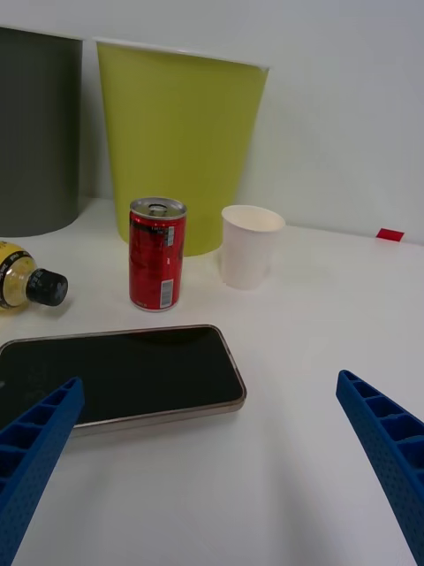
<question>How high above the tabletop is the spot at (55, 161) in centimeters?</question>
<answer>9.4</answer>
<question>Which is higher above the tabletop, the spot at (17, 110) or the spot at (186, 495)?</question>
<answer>spot at (17, 110)</answer>
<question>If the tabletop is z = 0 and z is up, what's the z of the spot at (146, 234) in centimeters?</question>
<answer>8.8</answer>
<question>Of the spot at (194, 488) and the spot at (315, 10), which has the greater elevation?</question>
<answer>spot at (315, 10)</answer>
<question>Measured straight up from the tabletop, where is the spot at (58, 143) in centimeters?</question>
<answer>11.5</answer>
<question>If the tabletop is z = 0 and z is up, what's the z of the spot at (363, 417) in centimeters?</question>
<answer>12.7</answer>
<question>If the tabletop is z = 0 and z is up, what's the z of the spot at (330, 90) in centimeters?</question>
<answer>21.1</answer>
